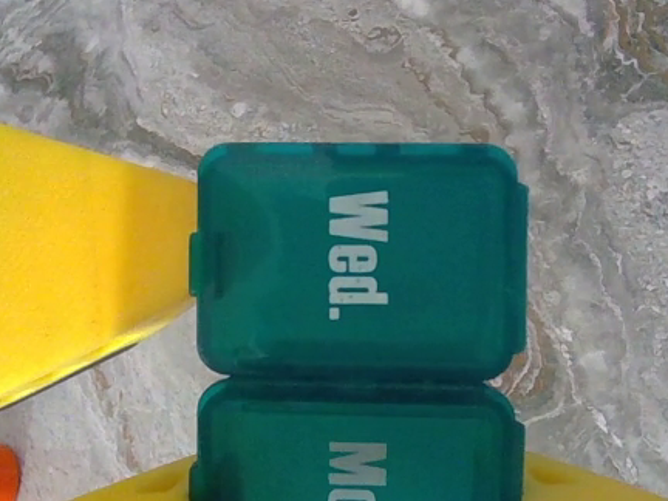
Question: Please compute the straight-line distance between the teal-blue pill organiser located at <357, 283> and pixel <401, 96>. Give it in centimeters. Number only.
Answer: 24.9

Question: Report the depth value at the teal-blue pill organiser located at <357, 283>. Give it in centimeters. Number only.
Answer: 7.1

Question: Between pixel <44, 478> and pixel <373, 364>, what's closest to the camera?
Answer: pixel <373, 364>

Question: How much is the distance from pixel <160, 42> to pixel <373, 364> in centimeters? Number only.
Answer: 39.9

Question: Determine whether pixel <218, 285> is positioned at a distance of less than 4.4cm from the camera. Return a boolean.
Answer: false

